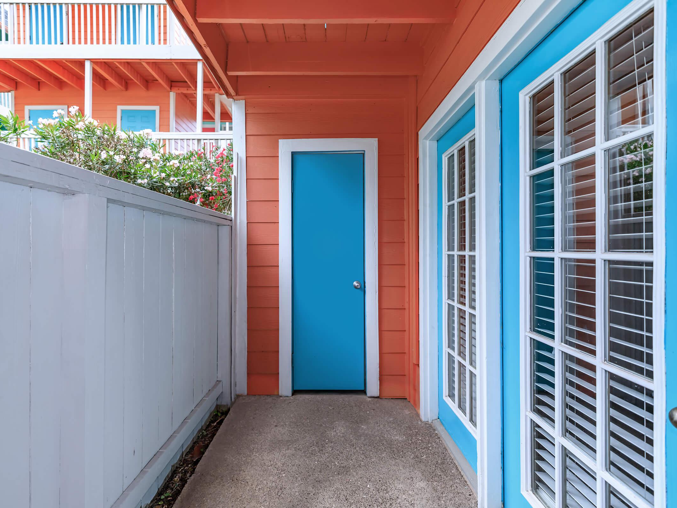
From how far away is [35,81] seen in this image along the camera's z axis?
5393 mm

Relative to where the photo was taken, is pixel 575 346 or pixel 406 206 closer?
pixel 575 346

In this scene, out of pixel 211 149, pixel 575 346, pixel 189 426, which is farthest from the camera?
pixel 211 149

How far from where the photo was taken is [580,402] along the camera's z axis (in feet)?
3.70

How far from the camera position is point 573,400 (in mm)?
1153

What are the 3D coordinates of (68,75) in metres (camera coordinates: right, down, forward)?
(-3.91, -2.58, 5.18)

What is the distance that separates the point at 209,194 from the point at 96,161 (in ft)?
2.75

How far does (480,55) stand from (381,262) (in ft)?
5.18

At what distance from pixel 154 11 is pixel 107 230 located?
490cm

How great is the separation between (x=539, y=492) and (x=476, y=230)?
100cm

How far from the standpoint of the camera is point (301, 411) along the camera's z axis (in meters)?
2.56

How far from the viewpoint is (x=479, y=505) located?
1636 millimetres

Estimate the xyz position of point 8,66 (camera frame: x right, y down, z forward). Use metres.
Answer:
(-4.57, -2.59, 4.93)

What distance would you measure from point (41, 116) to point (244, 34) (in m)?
5.03

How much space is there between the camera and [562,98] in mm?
1203

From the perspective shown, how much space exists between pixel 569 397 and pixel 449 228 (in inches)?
48.2

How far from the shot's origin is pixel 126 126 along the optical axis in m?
5.50

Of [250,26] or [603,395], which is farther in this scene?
[250,26]

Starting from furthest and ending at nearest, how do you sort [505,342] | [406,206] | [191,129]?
[191,129]
[406,206]
[505,342]

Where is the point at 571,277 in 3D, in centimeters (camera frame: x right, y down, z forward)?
(71, 7, 117)

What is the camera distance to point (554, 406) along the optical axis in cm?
124

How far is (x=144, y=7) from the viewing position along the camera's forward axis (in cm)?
479

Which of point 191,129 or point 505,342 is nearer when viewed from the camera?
point 505,342
